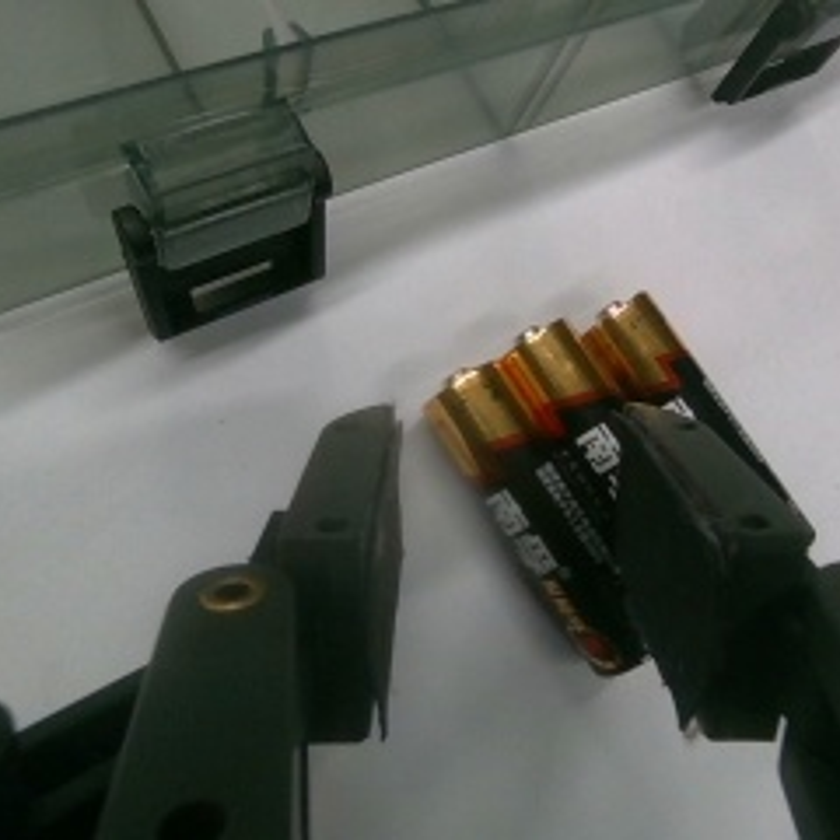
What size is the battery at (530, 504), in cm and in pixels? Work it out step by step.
Real size: about 4.9 cm
Edges: (454, 375), (627, 667)
Size in the image = sqrt((627 - 454)^2 + (667 - 375)^2) = 339 px
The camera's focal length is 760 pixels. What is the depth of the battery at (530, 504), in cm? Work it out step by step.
Distance = focal length * real size / size in the image = 760 * 4.9 / 339 = 11.0 cm
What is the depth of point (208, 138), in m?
0.086
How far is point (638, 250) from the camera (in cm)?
14.3
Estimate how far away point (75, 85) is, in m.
0.119
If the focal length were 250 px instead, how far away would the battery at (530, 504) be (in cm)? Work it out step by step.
Distance = focal length * real size / size in the image = 250 * 4.9 / 339 = 3.6 cm
